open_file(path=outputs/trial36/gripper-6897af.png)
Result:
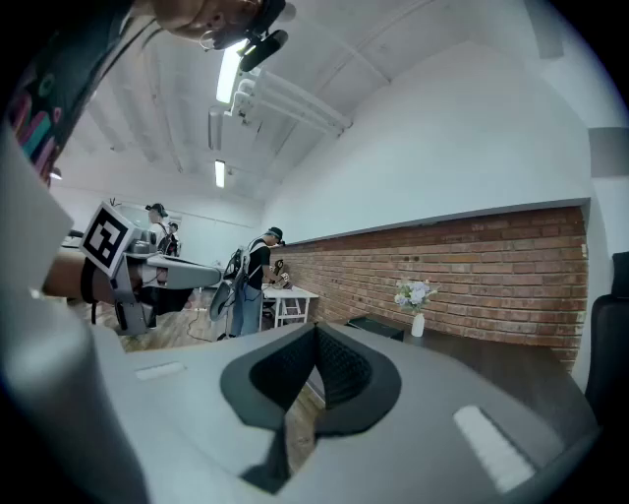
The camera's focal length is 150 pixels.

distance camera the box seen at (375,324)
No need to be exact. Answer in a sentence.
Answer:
In this image, the depth of the box seen at (375,324) is roughly 0.7 metres.
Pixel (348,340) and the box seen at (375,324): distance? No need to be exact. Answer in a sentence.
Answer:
The distance separating pixel (348,340) and the box seen at (375,324) is roughly 0.7 metres.
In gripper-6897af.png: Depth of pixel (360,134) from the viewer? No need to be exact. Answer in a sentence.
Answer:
Pixel (360,134) is at a depth of 1.3 metres.
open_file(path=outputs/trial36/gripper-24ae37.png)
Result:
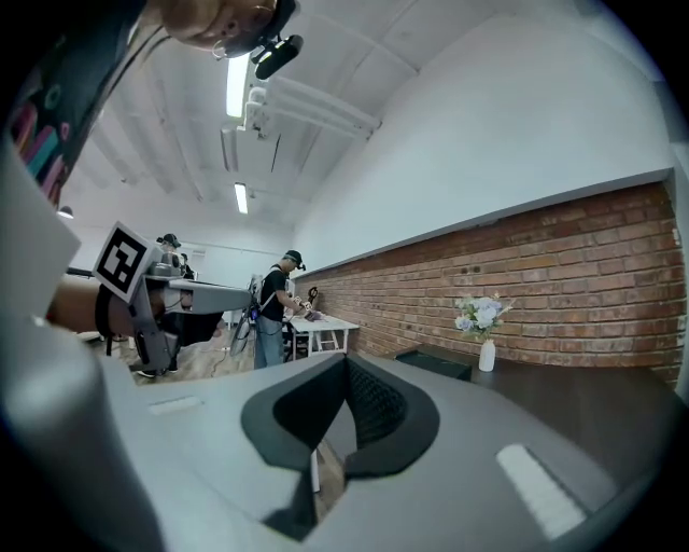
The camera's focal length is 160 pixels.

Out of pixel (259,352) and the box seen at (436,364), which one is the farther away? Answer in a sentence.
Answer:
Measured from the camera, the farther of pixel (259,352) and the box seen at (436,364) is pixel (259,352).
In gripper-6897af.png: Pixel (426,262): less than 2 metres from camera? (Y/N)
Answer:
Y.
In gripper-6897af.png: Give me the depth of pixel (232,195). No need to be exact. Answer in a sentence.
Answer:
Looking through the camera, pixel (232,195) is about 3.9 metres away.
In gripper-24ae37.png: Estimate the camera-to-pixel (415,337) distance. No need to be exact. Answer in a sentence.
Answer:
From where the picture was taken, pixel (415,337) is about 1.0 metres away.
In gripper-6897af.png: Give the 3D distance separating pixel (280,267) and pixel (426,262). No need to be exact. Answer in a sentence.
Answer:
The distance of pixel (280,267) from pixel (426,262) is about 2.2 metres.
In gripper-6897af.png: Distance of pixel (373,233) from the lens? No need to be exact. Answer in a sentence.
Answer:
Looking through the camera, pixel (373,233) is about 1.2 metres away.
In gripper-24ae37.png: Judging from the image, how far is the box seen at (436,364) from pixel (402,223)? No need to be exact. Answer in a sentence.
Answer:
Measured in 3D, the distance from the box seen at (436,364) to pixel (402,223) is 0.8 metres.
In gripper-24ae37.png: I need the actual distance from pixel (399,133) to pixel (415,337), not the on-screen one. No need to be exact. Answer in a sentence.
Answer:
The vector from pixel (399,133) to pixel (415,337) has a length of 1.6 metres.
